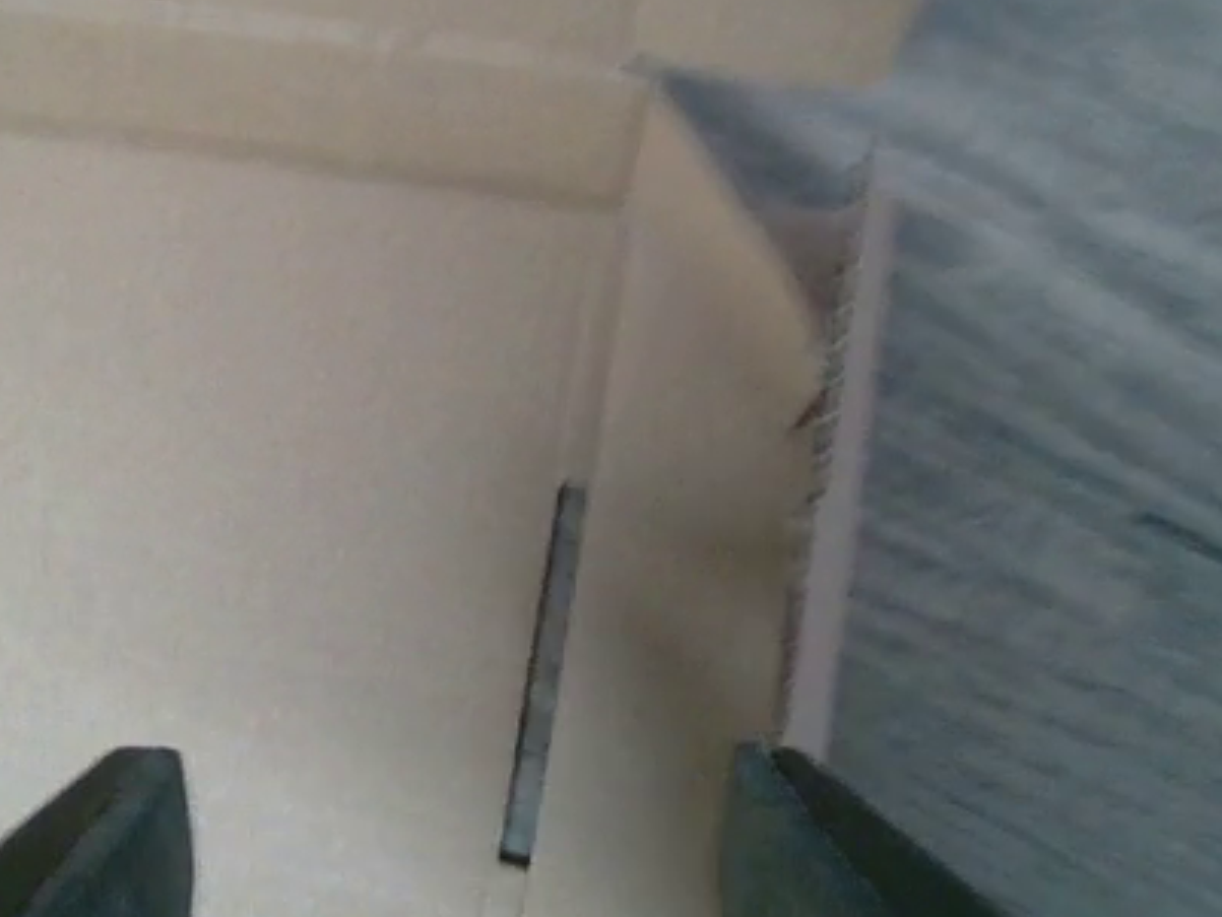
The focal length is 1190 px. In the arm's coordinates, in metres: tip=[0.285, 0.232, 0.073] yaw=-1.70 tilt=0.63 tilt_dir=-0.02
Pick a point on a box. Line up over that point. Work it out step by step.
Box: at (92, 214)
Spot straight below the gripper: (492, 740)
Error right in the picture ≈ -0.057 m
Error up in the picture ≈ 0.073 m
Picture right, in the arm's axes = (cos(yaw), sin(yaw)) = (cos(-1.70), sin(-1.70)) = (-0.129, -0.992)
Picture up, in the arm's axes = (-sin(yaw), cos(yaw)) = (0.992, -0.129)
Move = error right × picture right + error up × picture up = -0.057 × (-0.129, -0.992) + 0.073 × (0.992, -0.129) = (0.080, 0.047) m
Goal = tip + move = (0.285, 0.232) + (0.080, 0.047) = (0.365, 0.279) m
Distance to move = √(0.080² + 0.047²) = 0.093 m
Lined up before the move (within 0.02 m)? 0.093 ≥ 0.02, so no
